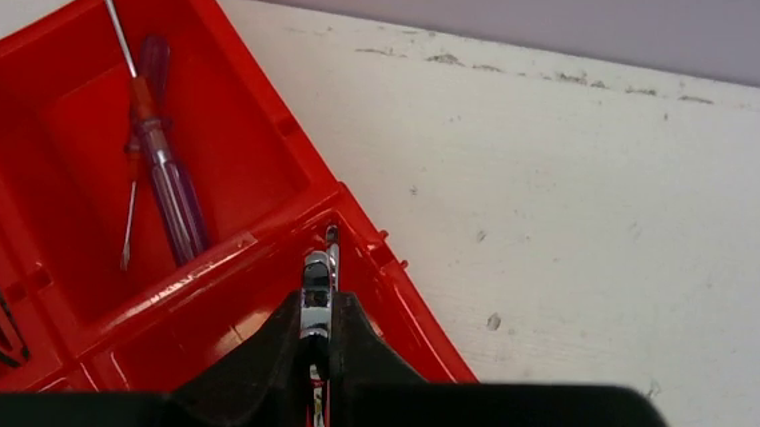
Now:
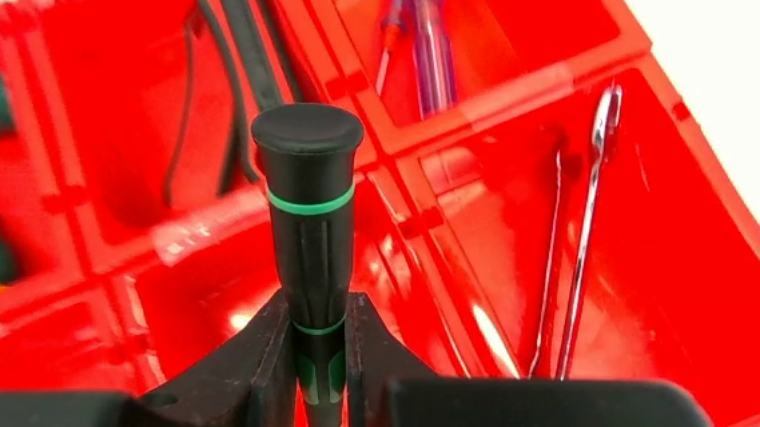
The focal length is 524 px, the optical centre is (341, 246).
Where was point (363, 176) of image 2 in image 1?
[58, 380]
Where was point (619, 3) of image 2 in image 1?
[306, 148]
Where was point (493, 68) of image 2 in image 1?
[249, 177]
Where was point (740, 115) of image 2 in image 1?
[506, 184]
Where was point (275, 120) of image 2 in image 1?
moved
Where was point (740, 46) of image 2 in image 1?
[501, 109]
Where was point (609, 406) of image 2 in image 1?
on the gripper
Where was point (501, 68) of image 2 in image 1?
[257, 175]
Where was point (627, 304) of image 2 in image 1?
hidden
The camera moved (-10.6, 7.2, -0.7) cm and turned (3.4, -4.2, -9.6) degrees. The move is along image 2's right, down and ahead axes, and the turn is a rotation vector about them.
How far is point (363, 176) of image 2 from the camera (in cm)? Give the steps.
Same point in image 1: (58, 380)
Lens distortion: small
Corrected for the turn = (58, 380) rotated by (-3.4, 4.2, 9.6) degrees = (82, 363)
Shift in x = 82 - 363 = -281 px
Pixels from centre = 82 - 341 = -259 px
Depth = (focal length * move right - pixels from centre * move ahead) / shift = (524 * (-10.6) - (-259) * (-0.7)) / (-281) = (-5554.4 - 181.3) / (-281) = -5735.7 / (-281) = 20.4 cm
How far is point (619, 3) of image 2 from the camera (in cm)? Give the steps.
Same point in image 1: (306, 148)
Lens distortion: small
Corrected for the turn = (306, 148) rotated by (-3.4, 4.2, 9.6) degrees = (359, 179)
Shift in x = 359 - 619 = -260 px
Pixels from centre = 359 - 341 = 18 px
Depth = (focal length * move right - pixels from centre * move ahead) / shift = (524 * (-10.6) - 18 * (-0.7)) / (-260) = (-5554.4 - (-12.6)) / (-260) = -5541.8 / (-260) = 21.3 cm
